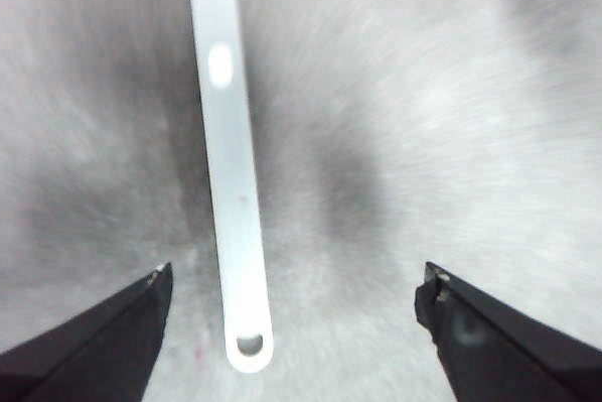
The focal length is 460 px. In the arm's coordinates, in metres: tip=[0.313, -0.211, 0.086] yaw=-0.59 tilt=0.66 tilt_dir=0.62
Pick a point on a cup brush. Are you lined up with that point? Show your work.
Cup brush: at (232, 176)
Going straight down, the gripper lands at: (255, 300)
Offset right in the image ≈ -0.013 m
Offset up in the image ≈ 0.049 m
Image right, in the arm's axes = (cos(yaw), sin(yaw)) = (cos(-0.59), sin(-0.59)) = (0.831, -0.556)
Image up, in the arm's axes = (-sin(yaw), cos(yaw)) = (0.556, 0.831)
Move = offset right * image right + offset up * image up = -0.013 * (0.831, -0.556) + 0.049 * (0.556, 0.831) = (0.016, 0.048) m
New position = tip + move = (0.313, -0.211) + (0.016, 0.048) = (0.329, -0.163) m
Distance to move = sqrt(0.016^2 + 0.048^2) = 0.051 m
Lined up (within 0.02 m)? 0.051 >= 0.02, so no
